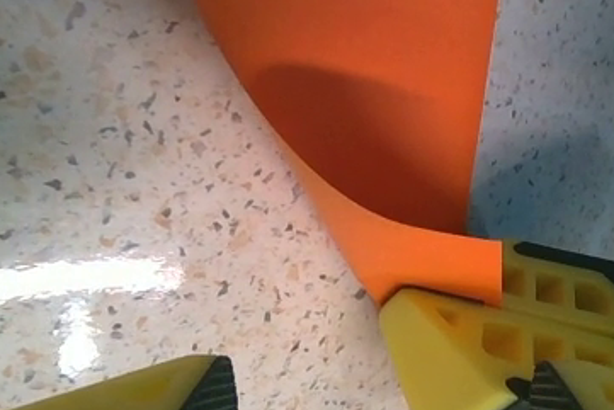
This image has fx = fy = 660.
TCP delta to the orange sheet at (349, 2) = 0 inches left, 1 inch up, 3 inches forward
